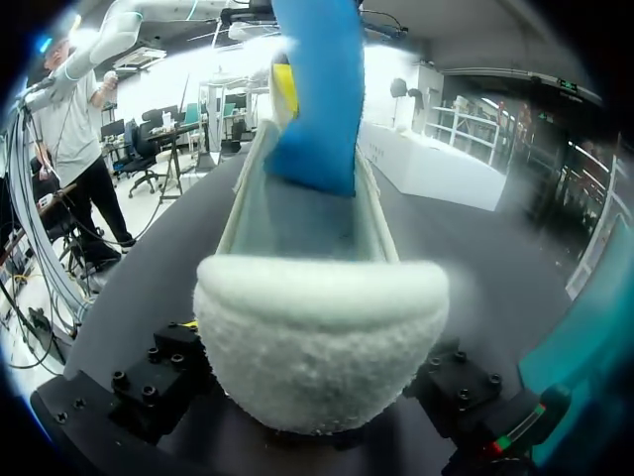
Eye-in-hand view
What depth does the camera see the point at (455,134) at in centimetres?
The camera is 289 cm from the point at (455,134).
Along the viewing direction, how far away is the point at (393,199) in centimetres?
I'd say 33 cm.
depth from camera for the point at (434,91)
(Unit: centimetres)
About 327 cm.
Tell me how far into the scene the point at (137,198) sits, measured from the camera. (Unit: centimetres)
It's roughly 199 cm from the lens.
